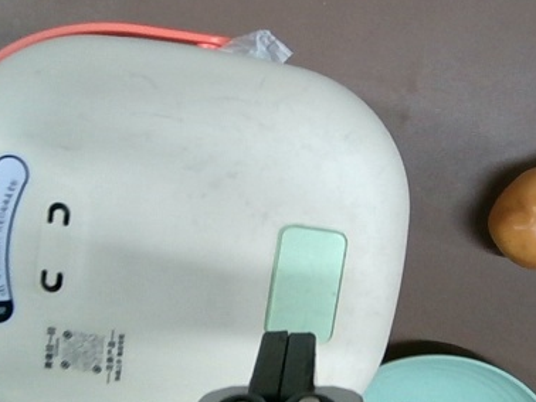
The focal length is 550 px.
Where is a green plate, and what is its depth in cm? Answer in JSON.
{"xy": [471, 394], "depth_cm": 39.0}
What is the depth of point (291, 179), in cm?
20.0
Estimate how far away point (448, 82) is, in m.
0.384
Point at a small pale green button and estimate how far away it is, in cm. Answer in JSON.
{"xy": [311, 254], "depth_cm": 20.3}
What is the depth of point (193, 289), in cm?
20.2
